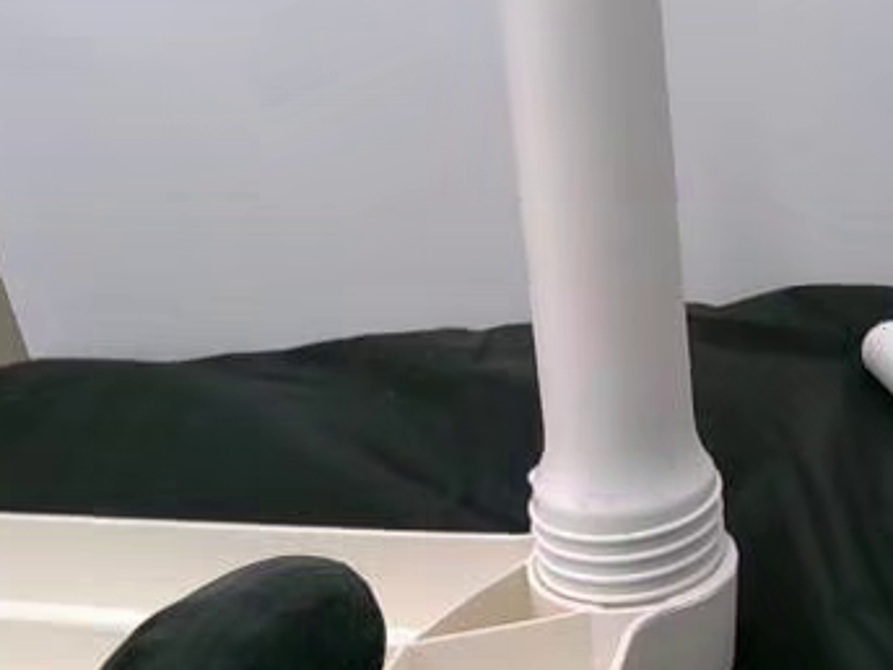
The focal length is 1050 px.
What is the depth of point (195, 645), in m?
0.076
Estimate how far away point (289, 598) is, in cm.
8.6
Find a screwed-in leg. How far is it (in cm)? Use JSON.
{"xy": [593, 209], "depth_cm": 22.2}
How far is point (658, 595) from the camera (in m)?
0.250
